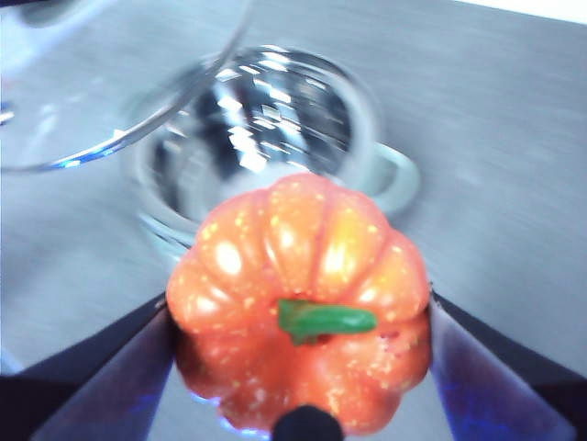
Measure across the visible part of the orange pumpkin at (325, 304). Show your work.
True size ~ 7.6 cm
Edge pixels: (168, 304), (426, 304)
Size in the image = 426 - 168 = 258 px
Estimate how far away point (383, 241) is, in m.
0.12
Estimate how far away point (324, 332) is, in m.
0.11
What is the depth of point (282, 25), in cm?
71.5
